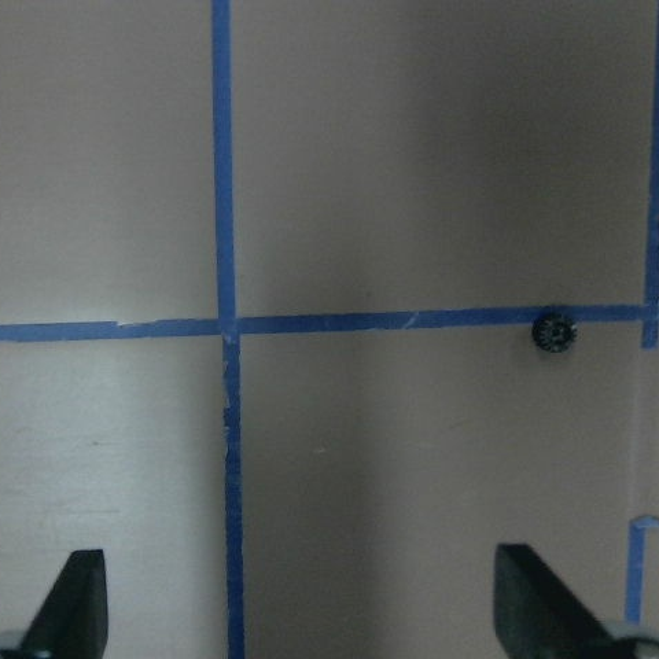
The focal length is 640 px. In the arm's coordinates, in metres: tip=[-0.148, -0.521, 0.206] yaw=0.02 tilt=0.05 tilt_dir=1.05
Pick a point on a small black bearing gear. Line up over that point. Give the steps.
Small black bearing gear: at (555, 330)
Spot straight below the gripper: (261, 407)
Offset right in the image ~ 0.166 m
Offset up in the image ~ 0.042 m
Image right, in the arm's axes = (cos(yaw), sin(yaw)) = (cos(0.02), sin(0.02)) = (1.000, 0.020)
Image up, in the arm's axes = (-sin(yaw), cos(yaw)) = (-0.020, 1.000)
Move = offset right * image right + offset up * image up = 0.166 * (1.000, 0.020) + 0.042 * (-0.020, 1.000) = (0.165, 0.045) m
New position = tip + move = (-0.148, -0.521) + (0.165, 0.045) = (0.017, -0.476) m
Distance to move = sqrt(0.165**2 + 0.045**2) = 0.171 m
Lined up before moving (within 0.02 m)? 0.171 >= 0.02, so no
